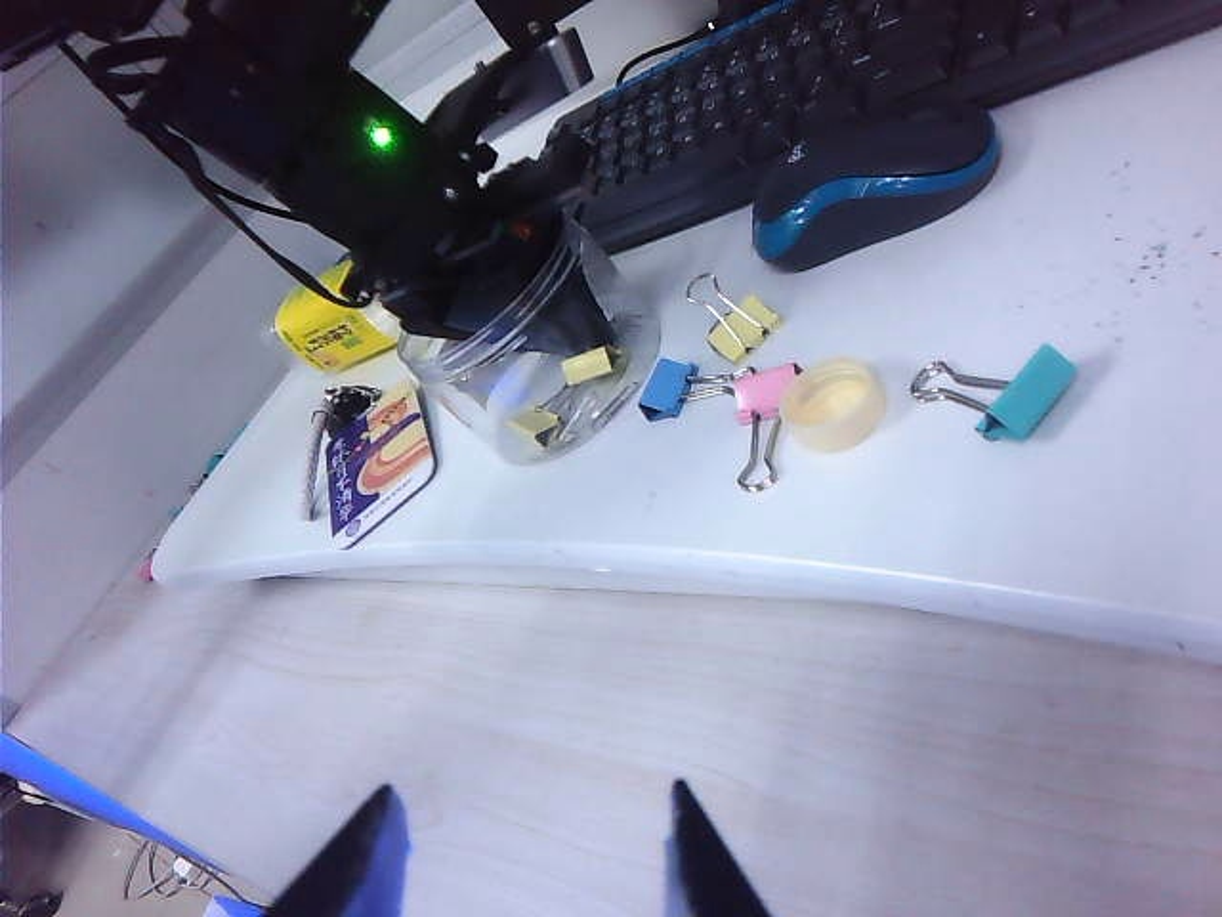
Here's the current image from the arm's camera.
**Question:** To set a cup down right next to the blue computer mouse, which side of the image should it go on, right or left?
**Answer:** Right

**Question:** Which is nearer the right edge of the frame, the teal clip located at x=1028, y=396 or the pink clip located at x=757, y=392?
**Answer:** The teal clip

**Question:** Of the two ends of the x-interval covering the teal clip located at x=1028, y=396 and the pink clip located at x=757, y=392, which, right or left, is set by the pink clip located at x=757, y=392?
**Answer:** Left

